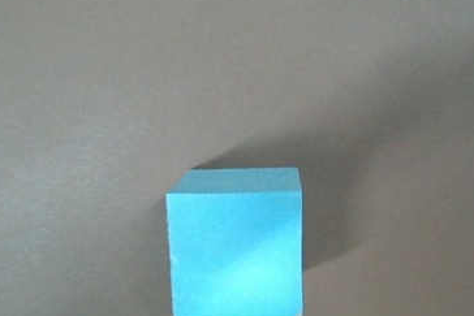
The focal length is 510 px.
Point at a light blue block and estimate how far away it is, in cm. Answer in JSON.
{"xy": [233, 220], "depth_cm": 22.1}
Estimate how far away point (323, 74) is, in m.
0.263
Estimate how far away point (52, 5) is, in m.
0.259
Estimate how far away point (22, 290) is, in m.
0.292
